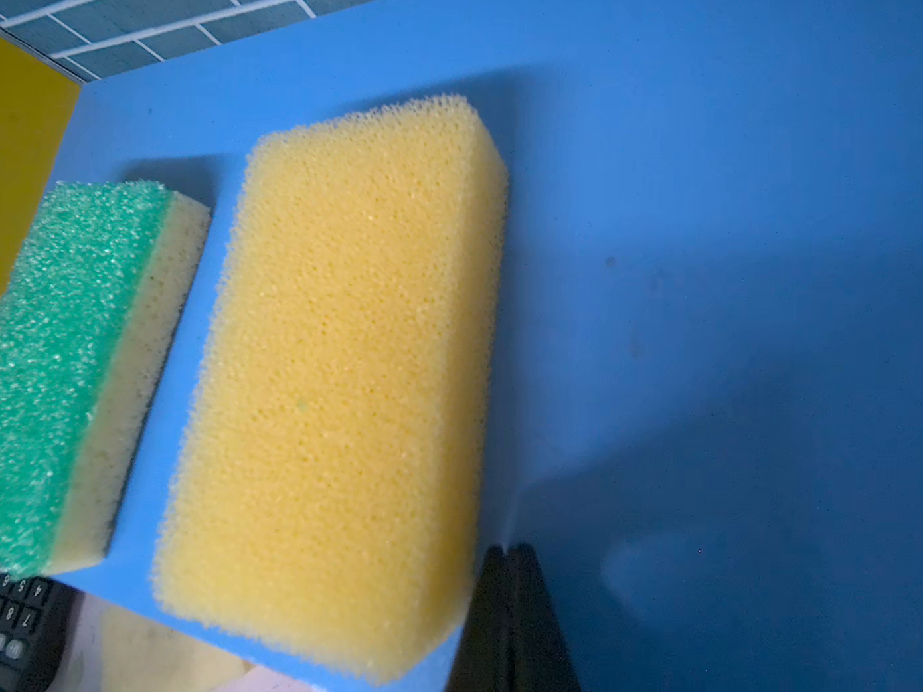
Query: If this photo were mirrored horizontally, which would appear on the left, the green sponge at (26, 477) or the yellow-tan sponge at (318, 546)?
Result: the yellow-tan sponge
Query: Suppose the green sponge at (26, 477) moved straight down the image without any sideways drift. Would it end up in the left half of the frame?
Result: yes
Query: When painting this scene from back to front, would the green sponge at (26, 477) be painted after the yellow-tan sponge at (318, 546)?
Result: no
